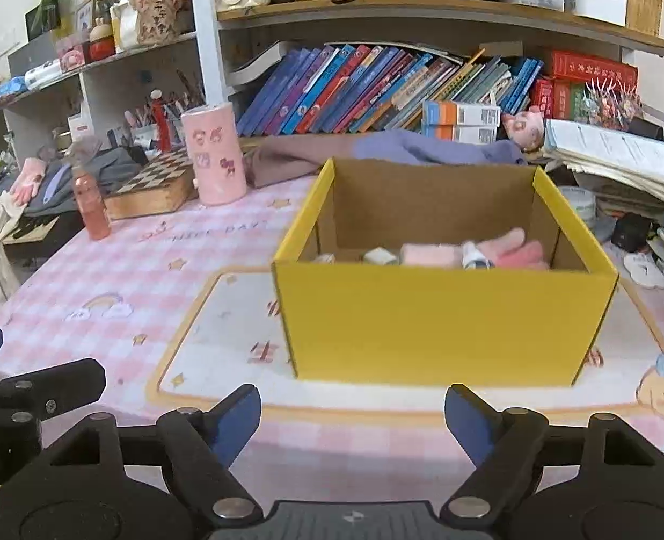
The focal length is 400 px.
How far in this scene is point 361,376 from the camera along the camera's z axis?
12.48 inches

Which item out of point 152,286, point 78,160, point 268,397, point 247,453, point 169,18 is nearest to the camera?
point 247,453

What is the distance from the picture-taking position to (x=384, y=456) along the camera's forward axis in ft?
0.873

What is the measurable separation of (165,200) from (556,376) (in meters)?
0.628

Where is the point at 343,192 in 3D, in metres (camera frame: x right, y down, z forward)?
(0.013, -0.090, 0.457)

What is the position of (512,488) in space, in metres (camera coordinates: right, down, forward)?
(0.031, 0.038, 0.057)

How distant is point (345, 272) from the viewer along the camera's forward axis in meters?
0.260

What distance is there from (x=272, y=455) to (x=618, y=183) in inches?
22.75

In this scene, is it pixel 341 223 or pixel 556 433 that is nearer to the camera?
pixel 556 433

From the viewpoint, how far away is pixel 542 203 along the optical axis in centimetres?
38.2

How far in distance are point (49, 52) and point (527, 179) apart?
141.7 centimetres

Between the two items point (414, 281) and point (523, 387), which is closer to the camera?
point (414, 281)

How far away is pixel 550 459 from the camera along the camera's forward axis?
75 millimetres

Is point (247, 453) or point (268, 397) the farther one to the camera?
point (268, 397)

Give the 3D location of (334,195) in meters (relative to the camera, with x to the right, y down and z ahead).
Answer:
(0.002, -0.085, 0.458)

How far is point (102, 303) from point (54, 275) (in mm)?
170

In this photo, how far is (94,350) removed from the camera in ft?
1.245

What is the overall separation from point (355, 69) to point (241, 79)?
23.4 centimetres

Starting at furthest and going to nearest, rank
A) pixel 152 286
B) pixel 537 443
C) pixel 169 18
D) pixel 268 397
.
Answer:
pixel 169 18
pixel 152 286
pixel 268 397
pixel 537 443

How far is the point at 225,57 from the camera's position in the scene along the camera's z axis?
731 millimetres

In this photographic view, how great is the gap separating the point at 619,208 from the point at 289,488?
0.583 meters

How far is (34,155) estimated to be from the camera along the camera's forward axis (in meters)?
1.046

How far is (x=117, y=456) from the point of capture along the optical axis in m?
0.063
